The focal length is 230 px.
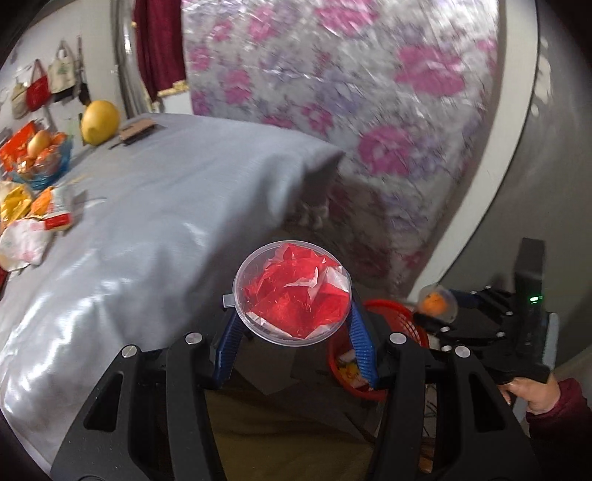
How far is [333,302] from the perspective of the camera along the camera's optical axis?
0.10 metres

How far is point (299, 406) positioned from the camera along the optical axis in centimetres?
36.2

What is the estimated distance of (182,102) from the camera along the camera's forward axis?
0.74 meters

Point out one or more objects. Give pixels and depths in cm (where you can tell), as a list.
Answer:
- grey-clothed table [167, 207]: 18.4 cm
- clear round plastic tub [289, 285]
- yellow pomelo [100, 122]
- fruit bowl [42, 163]
- floral plastic sheet [370, 111]: 32.2 cm
- red trash basket [385, 305]: 43.0 cm

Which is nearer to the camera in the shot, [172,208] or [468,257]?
[172,208]

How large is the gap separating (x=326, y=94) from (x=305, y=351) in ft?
1.92

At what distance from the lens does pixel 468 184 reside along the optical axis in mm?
347

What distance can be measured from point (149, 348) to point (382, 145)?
1.355ft

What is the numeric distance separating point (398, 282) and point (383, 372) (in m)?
0.47

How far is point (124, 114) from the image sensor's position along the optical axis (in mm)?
1527

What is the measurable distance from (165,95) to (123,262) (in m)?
1.06

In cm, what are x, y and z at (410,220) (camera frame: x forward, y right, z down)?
(37.6, 20.8, -3.5)

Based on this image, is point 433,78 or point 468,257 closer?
point 433,78

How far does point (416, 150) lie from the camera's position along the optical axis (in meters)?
0.31

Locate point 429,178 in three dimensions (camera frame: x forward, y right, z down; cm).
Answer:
(31.4, 21.5, -9.8)

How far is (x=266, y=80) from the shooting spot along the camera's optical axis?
1.359ft

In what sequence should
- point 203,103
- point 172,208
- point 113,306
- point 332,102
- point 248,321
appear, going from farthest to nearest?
point 203,103
point 332,102
point 172,208
point 113,306
point 248,321

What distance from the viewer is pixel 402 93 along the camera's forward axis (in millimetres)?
265
